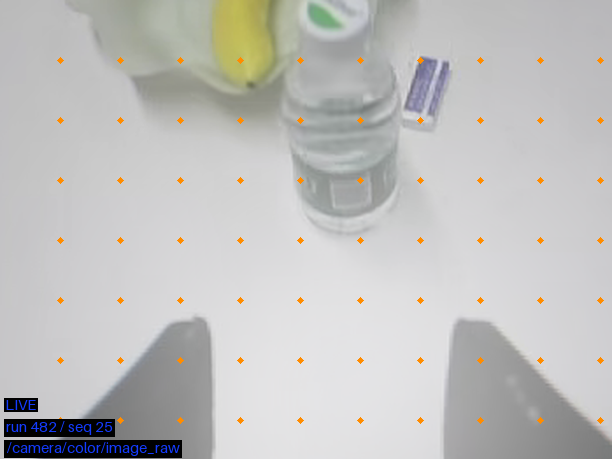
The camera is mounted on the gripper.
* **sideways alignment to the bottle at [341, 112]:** right 1.1 centimetres
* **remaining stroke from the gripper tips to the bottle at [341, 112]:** 26.8 centimetres
